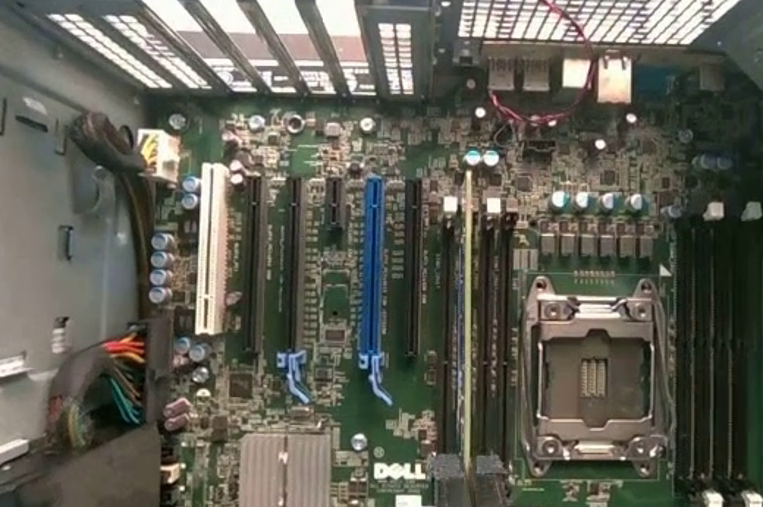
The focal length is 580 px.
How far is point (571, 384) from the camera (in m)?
0.30
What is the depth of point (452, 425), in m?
0.30
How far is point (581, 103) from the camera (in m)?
0.31
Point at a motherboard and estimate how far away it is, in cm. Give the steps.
Pixel: (402, 287)
Opposite edges: (177, 328), (755, 320)
Span in the image = sqrt((755 - 177)^2 + (328 - 320)^2) = 578 px
Real span: about 30.3 cm
Depth = focal length * real span / span in the image = 580 * 30.3 / 578 = 30.4 cm
